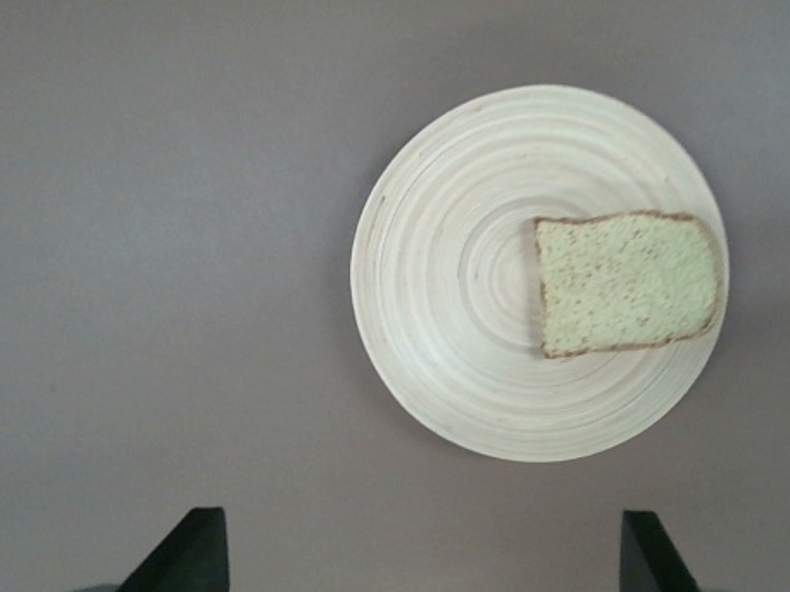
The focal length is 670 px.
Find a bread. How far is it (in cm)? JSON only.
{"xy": [630, 280], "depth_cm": 53.5}
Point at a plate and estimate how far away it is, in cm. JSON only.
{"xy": [444, 264], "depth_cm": 55.8}
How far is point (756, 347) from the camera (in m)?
0.583
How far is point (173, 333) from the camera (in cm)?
57.8
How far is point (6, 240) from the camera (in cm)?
56.7
